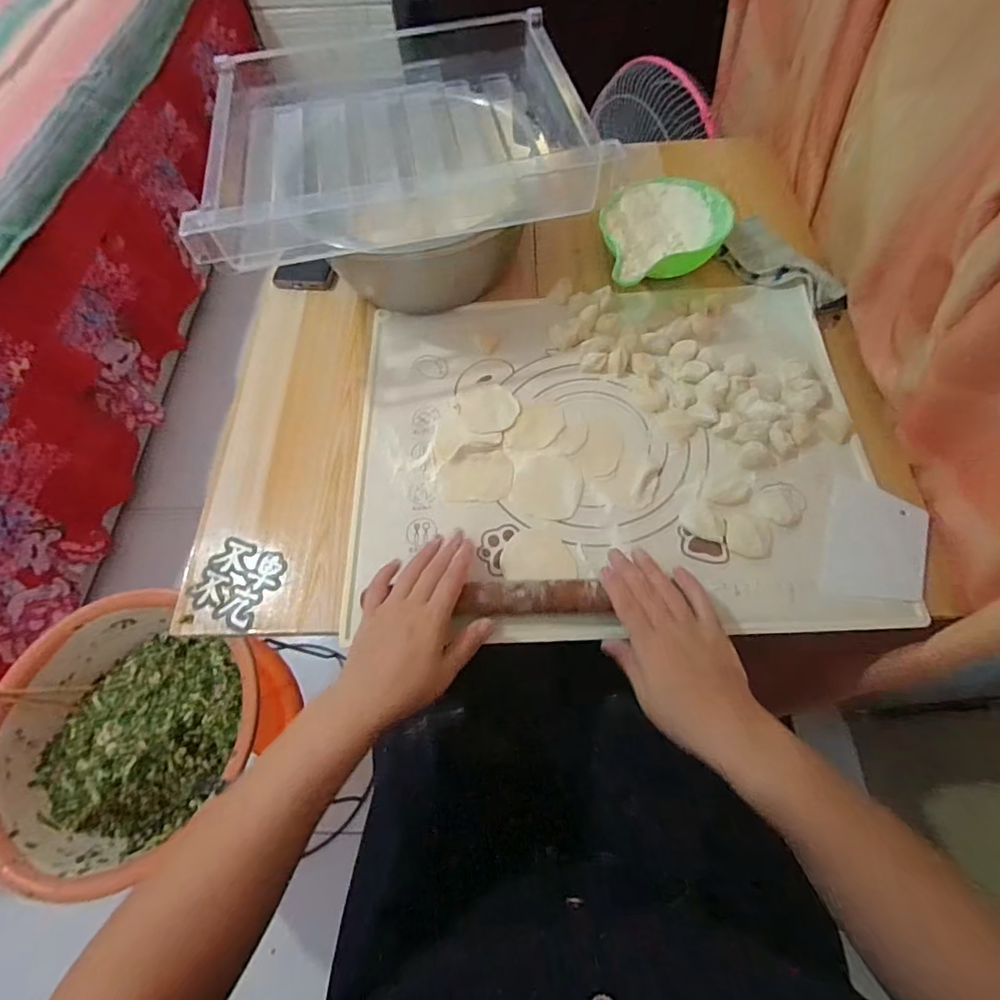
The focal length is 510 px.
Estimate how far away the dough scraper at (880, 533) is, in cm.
45.9
